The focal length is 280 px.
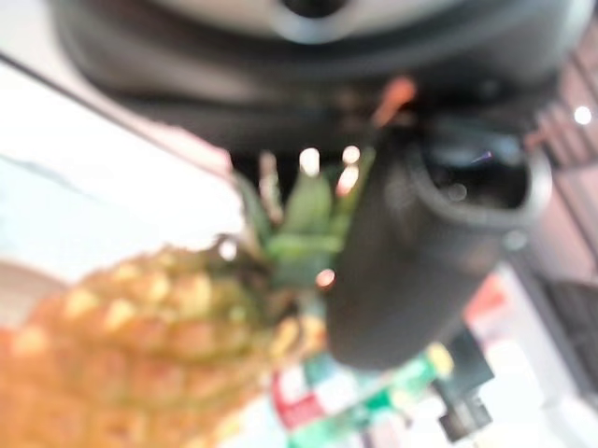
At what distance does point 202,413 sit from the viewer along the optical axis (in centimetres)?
9.6

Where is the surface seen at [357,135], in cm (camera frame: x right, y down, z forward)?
(1.0, -2.2, 6.2)

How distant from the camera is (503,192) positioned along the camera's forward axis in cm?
5.6

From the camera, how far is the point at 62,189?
19.9 cm

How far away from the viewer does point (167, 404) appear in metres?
0.088

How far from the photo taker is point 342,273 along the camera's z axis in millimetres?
83

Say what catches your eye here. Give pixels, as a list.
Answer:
- pineapple (130, 346)

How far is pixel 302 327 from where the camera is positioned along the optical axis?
130 mm

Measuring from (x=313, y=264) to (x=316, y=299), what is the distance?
0.017 m

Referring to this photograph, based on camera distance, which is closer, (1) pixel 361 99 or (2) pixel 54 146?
(1) pixel 361 99

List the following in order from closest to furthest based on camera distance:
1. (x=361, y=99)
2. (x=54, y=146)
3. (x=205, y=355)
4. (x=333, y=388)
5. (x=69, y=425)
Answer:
1. (x=361, y=99)
2. (x=69, y=425)
3. (x=205, y=355)
4. (x=333, y=388)
5. (x=54, y=146)

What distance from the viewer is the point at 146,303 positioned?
0.092 meters

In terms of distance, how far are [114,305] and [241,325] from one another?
0.149 feet

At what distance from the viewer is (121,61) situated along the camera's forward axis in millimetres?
46

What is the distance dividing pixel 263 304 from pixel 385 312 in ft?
0.230

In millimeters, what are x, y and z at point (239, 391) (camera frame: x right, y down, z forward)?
(-28, 60, 109)

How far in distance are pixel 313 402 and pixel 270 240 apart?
10.32 inches

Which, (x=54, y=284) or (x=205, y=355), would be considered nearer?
(x=205, y=355)
